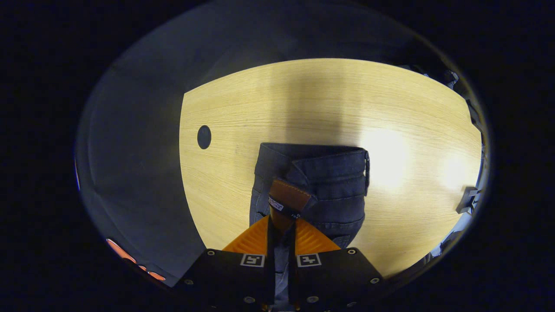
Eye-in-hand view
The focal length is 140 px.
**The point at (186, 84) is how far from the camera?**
0.276 m

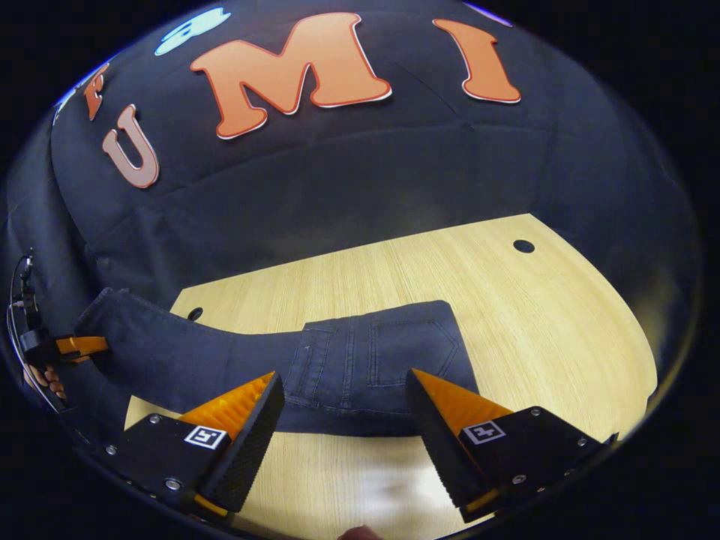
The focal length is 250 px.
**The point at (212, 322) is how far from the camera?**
0.498 m

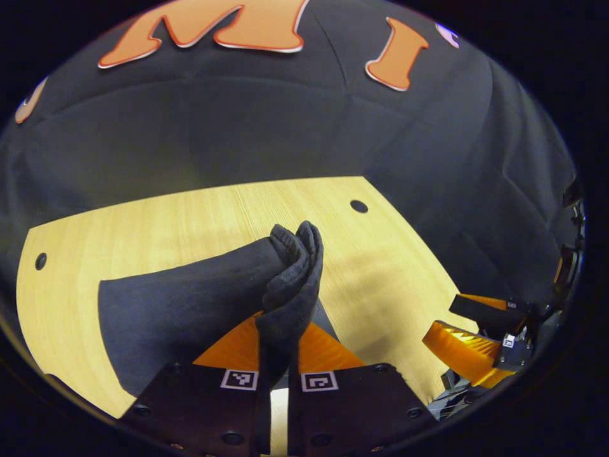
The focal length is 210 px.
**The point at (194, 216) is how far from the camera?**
0.378 m

